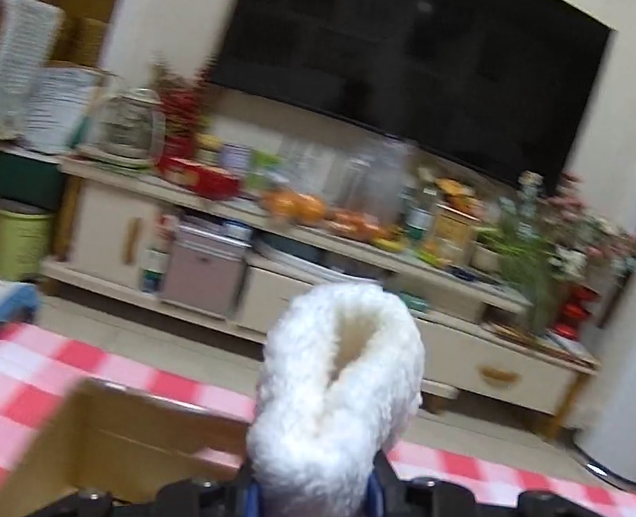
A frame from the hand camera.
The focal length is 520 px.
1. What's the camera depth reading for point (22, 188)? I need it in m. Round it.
1.3 m
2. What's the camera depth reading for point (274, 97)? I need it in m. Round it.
1.4 m
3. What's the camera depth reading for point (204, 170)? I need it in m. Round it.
1.3 m
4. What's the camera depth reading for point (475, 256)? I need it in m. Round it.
1.5 m
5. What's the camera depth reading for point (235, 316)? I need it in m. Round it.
1.3 m
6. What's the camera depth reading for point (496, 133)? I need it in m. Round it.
1.5 m
